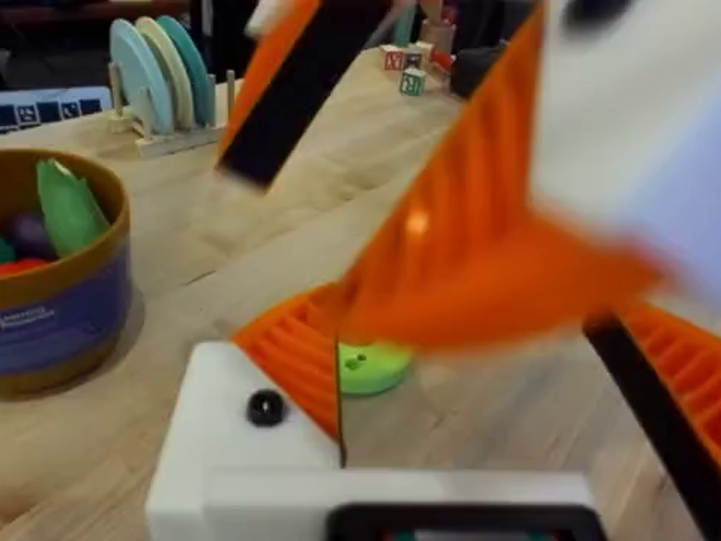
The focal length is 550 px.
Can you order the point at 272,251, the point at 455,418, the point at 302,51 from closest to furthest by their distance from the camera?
the point at 302,51 → the point at 455,418 → the point at 272,251

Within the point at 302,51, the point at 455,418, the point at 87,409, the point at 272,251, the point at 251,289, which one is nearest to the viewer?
the point at 302,51

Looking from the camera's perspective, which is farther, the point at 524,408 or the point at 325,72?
the point at 524,408

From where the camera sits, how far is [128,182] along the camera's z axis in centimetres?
52.6

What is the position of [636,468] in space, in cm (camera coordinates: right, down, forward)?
(17.2, 12.4, 34.8)

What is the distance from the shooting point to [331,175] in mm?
595

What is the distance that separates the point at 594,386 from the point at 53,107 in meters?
1.498

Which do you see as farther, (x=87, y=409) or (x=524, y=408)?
(x=524, y=408)

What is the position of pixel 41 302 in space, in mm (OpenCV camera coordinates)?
(-165, 17, 275)

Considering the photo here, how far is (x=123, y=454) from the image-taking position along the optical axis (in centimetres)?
29.9

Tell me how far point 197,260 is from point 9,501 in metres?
0.220

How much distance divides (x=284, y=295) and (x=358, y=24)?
265mm

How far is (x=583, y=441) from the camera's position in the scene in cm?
35.8

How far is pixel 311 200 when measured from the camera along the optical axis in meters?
0.546

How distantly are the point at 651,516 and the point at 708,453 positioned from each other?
281 millimetres

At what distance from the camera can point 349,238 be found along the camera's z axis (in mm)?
503

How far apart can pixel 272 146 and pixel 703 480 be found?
6.22 inches

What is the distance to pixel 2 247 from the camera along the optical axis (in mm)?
320

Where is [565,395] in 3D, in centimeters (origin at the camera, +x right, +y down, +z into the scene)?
(14.3, 8.8, 38.7)

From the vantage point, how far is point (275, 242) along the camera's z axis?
18.94 inches

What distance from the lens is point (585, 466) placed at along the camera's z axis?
1.121 ft

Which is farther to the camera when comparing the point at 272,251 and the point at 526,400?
the point at 272,251

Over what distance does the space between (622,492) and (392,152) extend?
1.464ft
